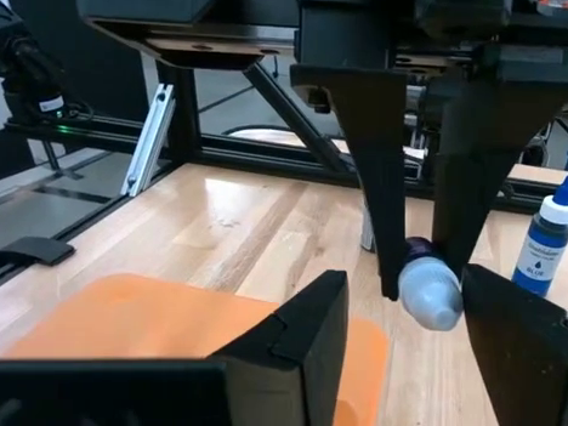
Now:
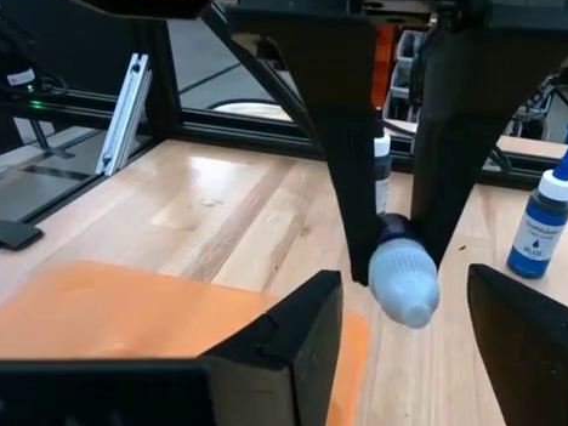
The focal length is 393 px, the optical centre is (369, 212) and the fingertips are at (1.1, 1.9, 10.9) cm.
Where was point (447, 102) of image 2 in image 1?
[465, 138]
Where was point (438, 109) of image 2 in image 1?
[457, 144]
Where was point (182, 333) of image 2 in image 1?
[208, 340]
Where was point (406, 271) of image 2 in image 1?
[434, 283]
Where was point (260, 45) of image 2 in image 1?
[312, 92]
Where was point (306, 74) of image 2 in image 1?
[350, 116]
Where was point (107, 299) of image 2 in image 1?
[143, 309]
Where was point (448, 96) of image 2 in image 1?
[466, 133]
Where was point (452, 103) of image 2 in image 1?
[469, 140]
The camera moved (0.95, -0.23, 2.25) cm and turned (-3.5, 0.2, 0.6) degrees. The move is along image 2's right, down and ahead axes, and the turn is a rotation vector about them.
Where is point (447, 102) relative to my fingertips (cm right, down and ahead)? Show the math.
Match in image 1: (465, 138)
Lens distortion: small
Corrected for the turn = (465, 138) rotated by (3.5, -0.2, -0.6) degrees = (464, 112)
Parallax in x = 464 - 447 = 17 px
Pixels from centre = 464 - 369 = 95 px
Depth = (focal length * move right - pixels from centre * move ahead) / parallax = (393 * 0.95 - 95 * 2.25) / 17 = (373.35 - 213.75) / 17 = 159.6 / 17 = 9.4 cm
Right of the camera = (x - centre x) * depth / focal length = (447 - 369) * 9.4 / 393 = 1.9 cm
Down from the camera = (y - centre y) * depth / focal length = (102 - 212) * 9.4 / 393 = -2.6 cm
From the fingertips = (right, down, depth) - fingertips = (1.9, -2.6, 9.4) - (1.1, 1.9, 10.9) = (0.8, -4.5, -1.5) cm
Between the fingers? no
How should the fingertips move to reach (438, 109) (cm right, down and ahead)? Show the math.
Match in image 1: (457, 144)
Lens distortion: small
Corrected for the turn = (457, 144) rotated by (3.5, -0.2, -0.6) degrees = (456, 118)
Parallax in x = 456 - 438 = 18 px
Pixels from centre = 456 - 369 = 87 px
Depth = (focal length * move right - pixels from centre * move ahead) / parallax = (393 * 0.95 - 87 * 2.25) / 18 = (373.35 - 195.75) / 18 = 177.6 / 18 = 9.9 cm
Right of the camera = (x - centre x) * depth / focal length = (438 - 369) * 9.9 / 393 = 1.7 cm
Down from the camera = (y - centre y) * depth / focal length = (109 - 212) * 9.9 / 393 = -2.6 cm
From the fingertips = (right, down, depth) - fingertips = (1.7, -2.6, 9.9) - (1.1, 1.9, 10.9) = (0.6, -4.5, -1.0) cm
Between the fingers? no
